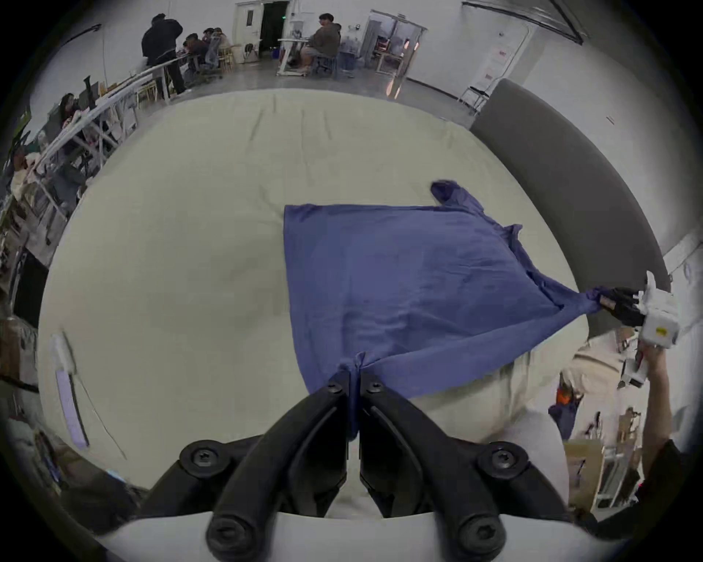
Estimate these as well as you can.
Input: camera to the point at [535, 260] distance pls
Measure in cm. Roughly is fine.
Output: Around 54 centimetres.
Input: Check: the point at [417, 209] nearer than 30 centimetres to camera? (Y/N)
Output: N
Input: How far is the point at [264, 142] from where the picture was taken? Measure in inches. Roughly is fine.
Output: The depth is 18 inches.
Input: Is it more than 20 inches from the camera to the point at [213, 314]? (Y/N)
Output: N
